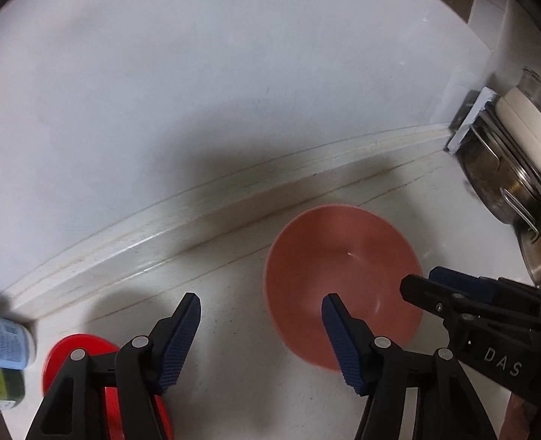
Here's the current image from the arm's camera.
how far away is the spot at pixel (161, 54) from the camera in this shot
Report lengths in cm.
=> Roughly 8.2 centimeters from the viewpoint.
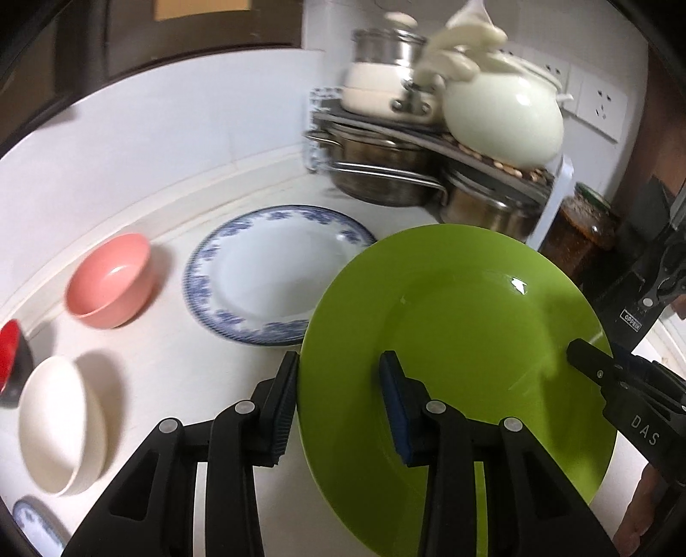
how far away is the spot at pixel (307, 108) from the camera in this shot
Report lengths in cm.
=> Roughly 35.2 centimeters from the viewpoint.
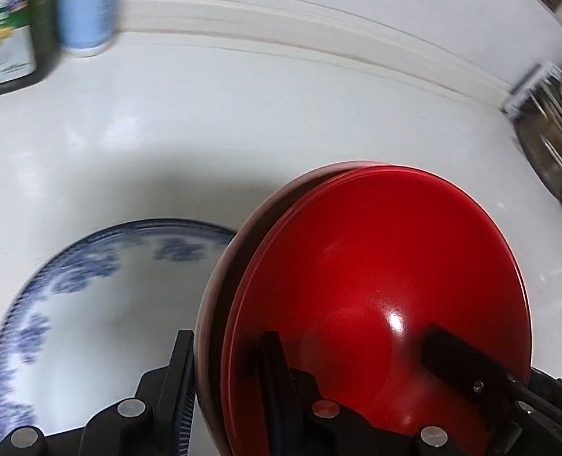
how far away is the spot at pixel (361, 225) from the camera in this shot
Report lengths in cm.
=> Roughly 13.7 centimeters from the viewpoint.
